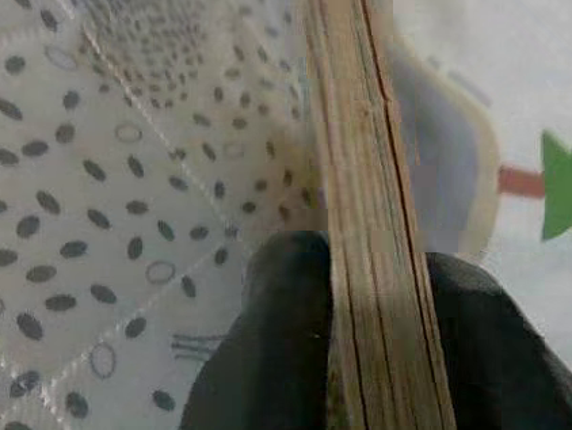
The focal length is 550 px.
**Tell me the distance from the viewpoint to the spot at pixel (x=69, y=368).
[a] 259 millimetres [b] 506 millimetres [c] 133 millimetres [d] 68 millimetres**
[c]

**What's the camera depth reading for the spot at pixel (x=393, y=282)?
[a] 74 millimetres [b] 35 millimetres [c] 17 millimetres**
[a]

**If I'm looking through this camera, how far away is the spot at pixel (x=521, y=270)?
[a] 186 millimetres [b] 308 millimetres**
[a]

**I need the actual distance from the spot at pixel (x=189, y=122) to the spot at pixel (x=462, y=19), not the on-screen one.
[a] 355 millimetres [b] 125 millimetres [c] 211 millimetres**
[b]

